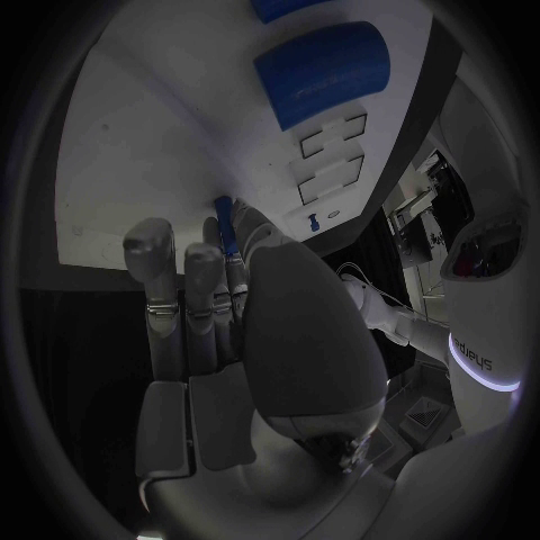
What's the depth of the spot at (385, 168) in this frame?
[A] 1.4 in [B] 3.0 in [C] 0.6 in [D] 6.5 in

D

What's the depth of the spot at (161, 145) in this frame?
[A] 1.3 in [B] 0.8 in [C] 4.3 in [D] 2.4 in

D

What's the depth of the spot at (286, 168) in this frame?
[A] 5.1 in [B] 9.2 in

A

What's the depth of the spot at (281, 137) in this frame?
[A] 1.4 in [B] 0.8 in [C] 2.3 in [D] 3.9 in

D

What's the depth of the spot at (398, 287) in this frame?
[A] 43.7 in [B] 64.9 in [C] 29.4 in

A

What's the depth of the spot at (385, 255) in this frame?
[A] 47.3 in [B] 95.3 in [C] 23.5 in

A

